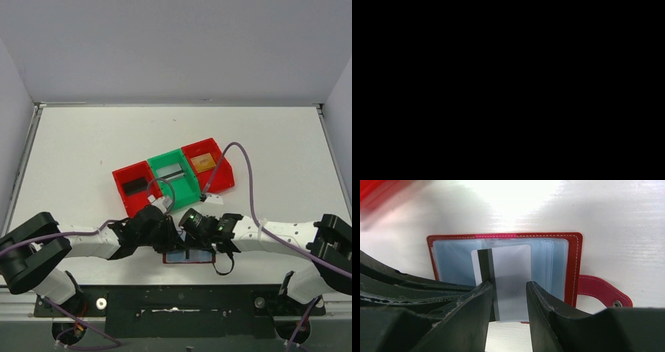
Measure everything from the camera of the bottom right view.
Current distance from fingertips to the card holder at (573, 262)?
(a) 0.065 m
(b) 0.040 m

a

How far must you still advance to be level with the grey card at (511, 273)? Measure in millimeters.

13 mm

